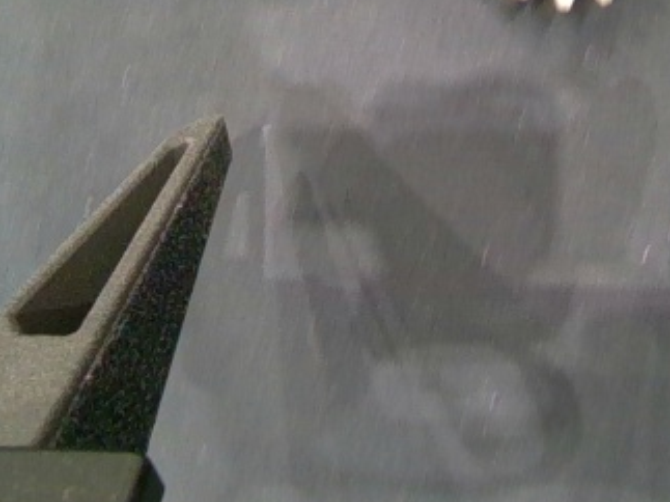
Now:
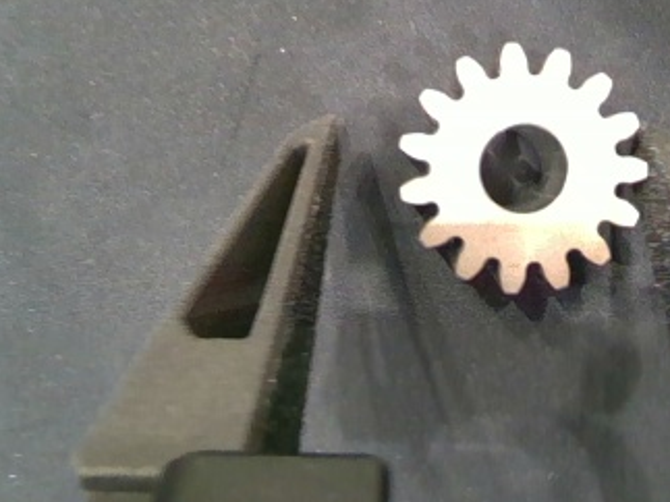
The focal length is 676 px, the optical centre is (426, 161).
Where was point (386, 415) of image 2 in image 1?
[445, 157]
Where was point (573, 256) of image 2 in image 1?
[607, 6]
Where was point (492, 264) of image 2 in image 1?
[535, 15]
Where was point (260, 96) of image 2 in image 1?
out of view
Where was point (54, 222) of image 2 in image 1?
out of view
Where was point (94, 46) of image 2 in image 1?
out of view
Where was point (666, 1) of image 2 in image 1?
out of view
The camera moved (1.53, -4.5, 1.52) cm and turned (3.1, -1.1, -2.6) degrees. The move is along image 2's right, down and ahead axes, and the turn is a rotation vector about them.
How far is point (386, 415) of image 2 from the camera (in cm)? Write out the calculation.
In image 1: (445, 157)
Lens distortion: small
Without the rotation = (445, 157) rotated by (-3.1, 1.1, 2.6) degrees = (457, 195)
Disparity in y = 195 − 415 = -220 px
Pixels from centre = 195 − 161 = 34 px
Depth = (focal length × move down − pixels from centre × move ahead) ÷ disparity = (676 × (-4.5) − 34 × 1.52) ÷ (-220) = (-3042 − 51.68) ÷ (-220) = -3093.68 ÷ (-220) = 14.1 cm
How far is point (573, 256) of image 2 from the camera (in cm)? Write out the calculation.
In image 1: (607, 6)
Lens distortion: small
Without the rotation = (607, 6) rotated by (-3.1, 1.1, 2.6) degrees = (625, 52)
Disparity in y = 52 − 256 = -204 px
Pixels from centre = 52 − 161 = -109 px
Depth = (focal length × move down − pixels from centre × move ahead) ÷ disparity = (676 × (-4.5) − (-109) × 1.52) ÷ (-204) = (-3042 − (-165.68)) ÷ (-204) = -2876.32 ÷ (-204) = 14.1 cm
